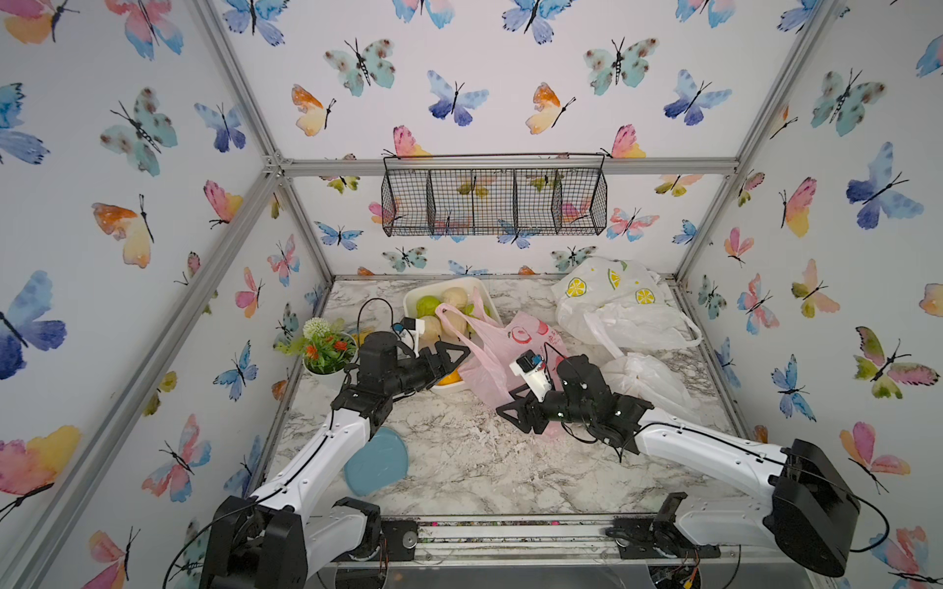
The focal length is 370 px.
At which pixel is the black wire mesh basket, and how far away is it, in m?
(568, 194), 0.995 m
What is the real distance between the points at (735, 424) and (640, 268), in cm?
50.9
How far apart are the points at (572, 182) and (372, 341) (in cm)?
66.4
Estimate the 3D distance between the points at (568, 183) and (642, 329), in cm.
46.3
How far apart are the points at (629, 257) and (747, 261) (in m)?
0.324
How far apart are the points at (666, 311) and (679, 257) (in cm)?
22.8
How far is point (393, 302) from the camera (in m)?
1.181
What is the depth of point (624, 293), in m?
1.129
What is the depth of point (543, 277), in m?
1.250
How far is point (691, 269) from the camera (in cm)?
121.6
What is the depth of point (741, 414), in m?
0.983
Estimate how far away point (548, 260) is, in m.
1.224
